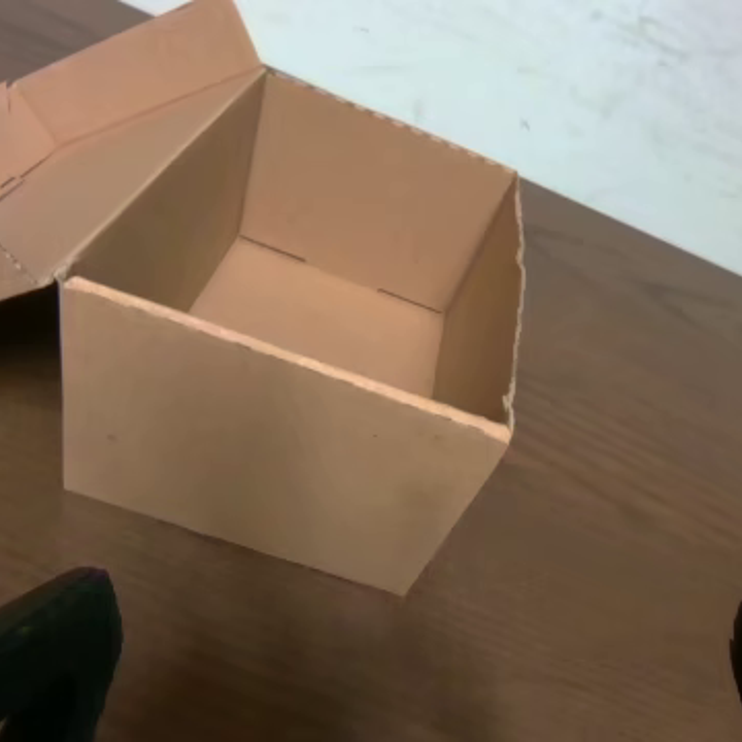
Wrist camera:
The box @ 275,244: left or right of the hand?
Left.
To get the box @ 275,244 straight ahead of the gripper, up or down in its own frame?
Down.
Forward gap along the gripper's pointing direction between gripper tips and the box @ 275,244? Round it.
30 centimeters.
